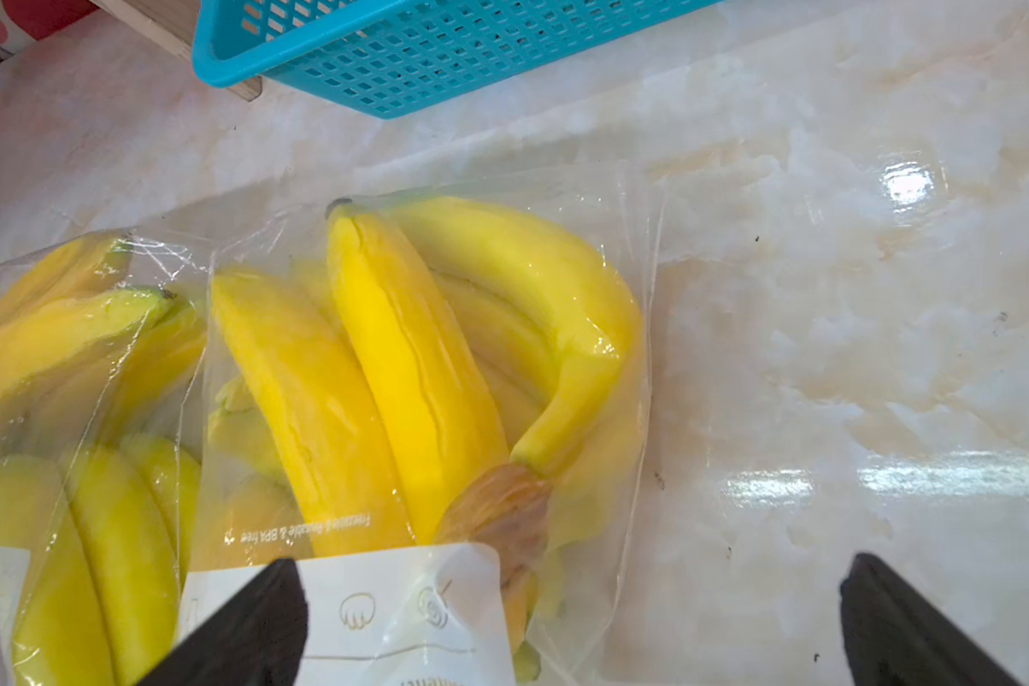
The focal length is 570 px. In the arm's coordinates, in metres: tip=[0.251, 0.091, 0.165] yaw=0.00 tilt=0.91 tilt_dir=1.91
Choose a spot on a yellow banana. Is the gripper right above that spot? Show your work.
Yellow banana: pixel (439, 412)
Spot straight below the gripper: (725, 545)
Offset right in the picture ≈ -0.070 m
Offset up in the picture ≈ 0.038 m
Picture right, in the arm's axes = (cos(yaw), sin(yaw)) = (cos(0.00), sin(0.00)) = (1.000, 0.000)
Picture up, in the arm's axes = (-sin(yaw), cos(yaw)) = (0.000, 1.000)
Move = offset right × picture right + offset up × picture up = -0.070 × (1.000, 0.000) + 0.038 × (0.000, 1.000) = (-0.070, 0.038) m
Target = tip + move = (0.251, 0.091) + (-0.070, 0.038) = (0.181, 0.129) m
Distance to move = √((-0.070)² + 0.038²) = 0.080 m
Lined up (within 0.02 m)? 0.080 ≥ 0.02, so no
